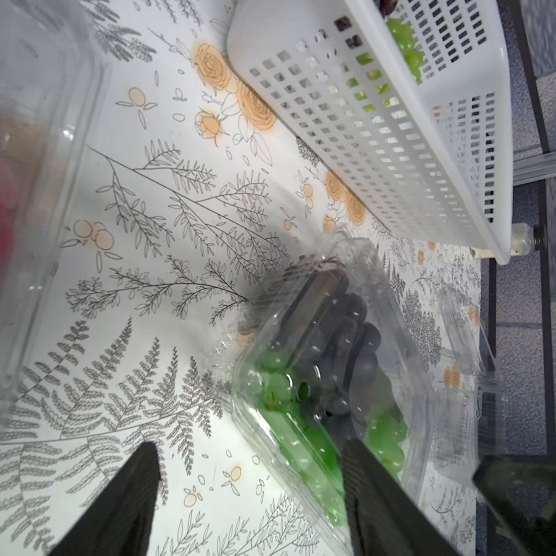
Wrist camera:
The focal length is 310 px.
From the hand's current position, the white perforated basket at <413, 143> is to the right.
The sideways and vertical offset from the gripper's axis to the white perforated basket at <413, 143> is 4.0 inches right and 2.7 inches up.
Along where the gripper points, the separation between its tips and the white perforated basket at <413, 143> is 5.6 inches.
